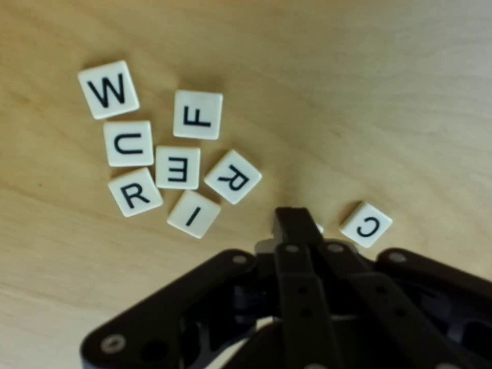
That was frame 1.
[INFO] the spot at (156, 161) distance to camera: 6 inches.
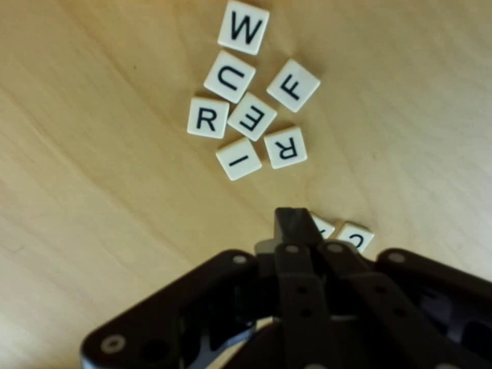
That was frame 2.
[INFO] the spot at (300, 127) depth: 8 inches.
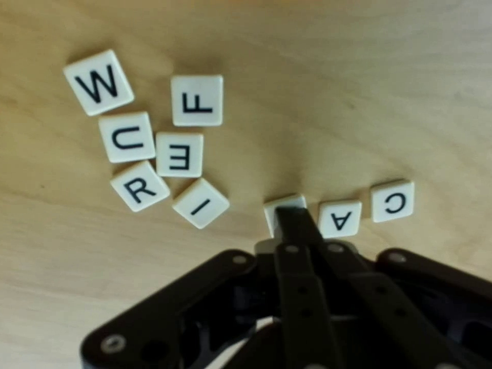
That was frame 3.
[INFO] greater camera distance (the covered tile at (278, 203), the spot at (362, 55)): The covered tile at (278, 203).
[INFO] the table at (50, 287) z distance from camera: 7 inches.
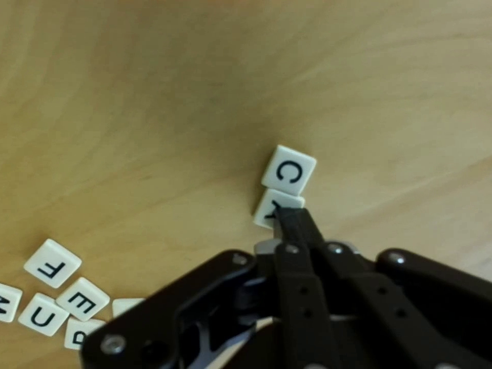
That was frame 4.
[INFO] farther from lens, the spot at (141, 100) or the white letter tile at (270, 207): The white letter tile at (270, 207).
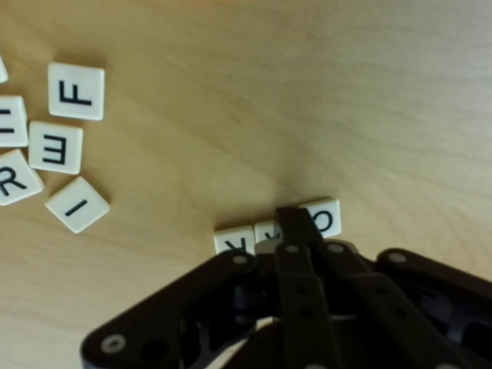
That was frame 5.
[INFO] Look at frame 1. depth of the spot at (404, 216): 7 inches.
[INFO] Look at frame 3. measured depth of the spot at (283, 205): 7 inches.
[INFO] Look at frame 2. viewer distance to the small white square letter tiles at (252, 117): 7 inches.
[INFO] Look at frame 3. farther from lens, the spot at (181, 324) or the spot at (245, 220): The spot at (245, 220).
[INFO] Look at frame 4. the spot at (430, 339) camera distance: 3 inches.
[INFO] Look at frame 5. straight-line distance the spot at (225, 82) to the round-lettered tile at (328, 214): 3 inches.
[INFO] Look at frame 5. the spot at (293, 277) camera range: 4 inches.
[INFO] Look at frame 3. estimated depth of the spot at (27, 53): 5 inches.
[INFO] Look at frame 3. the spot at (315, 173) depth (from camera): 7 inches.
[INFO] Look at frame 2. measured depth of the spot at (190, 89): 7 inches.
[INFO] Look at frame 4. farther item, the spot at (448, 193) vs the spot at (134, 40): The spot at (448, 193).
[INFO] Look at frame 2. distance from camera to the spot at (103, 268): 9 inches.
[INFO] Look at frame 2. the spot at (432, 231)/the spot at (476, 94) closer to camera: The spot at (476, 94).
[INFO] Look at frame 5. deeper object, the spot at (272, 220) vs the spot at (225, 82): The spot at (272, 220).
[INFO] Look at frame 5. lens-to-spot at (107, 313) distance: 7 inches.
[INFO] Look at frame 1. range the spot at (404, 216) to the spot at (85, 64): 6 inches.
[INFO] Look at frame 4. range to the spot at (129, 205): 6 inches.
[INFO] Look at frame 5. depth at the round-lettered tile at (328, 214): 7 inches.
